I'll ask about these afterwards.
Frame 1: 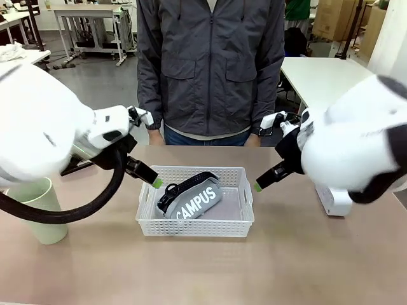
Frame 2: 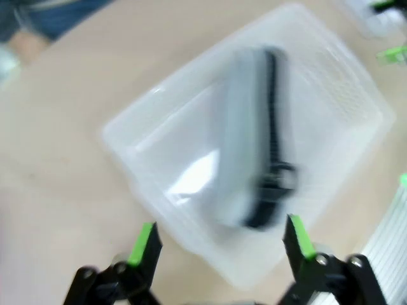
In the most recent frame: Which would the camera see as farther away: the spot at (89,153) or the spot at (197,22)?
The spot at (197,22).
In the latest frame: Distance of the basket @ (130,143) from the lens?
Approx. 11.1 inches.
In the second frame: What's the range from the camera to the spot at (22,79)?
Approx. 11.2 inches.
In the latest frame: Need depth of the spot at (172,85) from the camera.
Approx. 11.9 inches.
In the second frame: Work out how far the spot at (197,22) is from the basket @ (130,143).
Approx. 8.5 inches.
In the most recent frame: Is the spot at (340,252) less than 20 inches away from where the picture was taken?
Yes.
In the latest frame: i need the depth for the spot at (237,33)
Approx. 12.8 inches.
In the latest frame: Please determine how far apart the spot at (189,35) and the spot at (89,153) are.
Approx. 8.9 inches.
